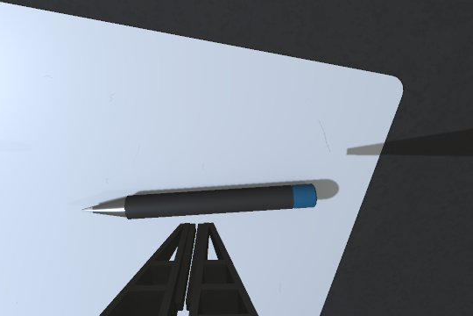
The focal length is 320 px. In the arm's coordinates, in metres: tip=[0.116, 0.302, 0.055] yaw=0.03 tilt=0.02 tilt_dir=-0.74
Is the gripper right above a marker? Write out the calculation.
Marker: pixel (209, 202)
Spot straight below the gripper: (206, 159)
Gap right in the image ~ 0.001 m
Gap up in the image ~ -0.022 m
Image right, in the arm's axes = (cos(yaw), sin(yaw)) = (cos(0.03), sin(0.03)) = (1.000, 0.030)
Image up, in the arm's axes = (-sin(yaw), cos(yaw)) = (-0.030, 1.000)
Move = gap right * image right + gap up * image up = 0.001 * (1.000, 0.030) + (-0.022) * (-0.030, 1.000) = (0.002, -0.022) m
New position = tip + move = (0.116, 0.302) + (0.002, -0.022) = (0.118, 0.280) m
Length of the move = sqrt(0.002**2 + (-0.022)**2) = 0.022 m
Lined up (within 0.02 m)? 0.022 >= 0.02, so no
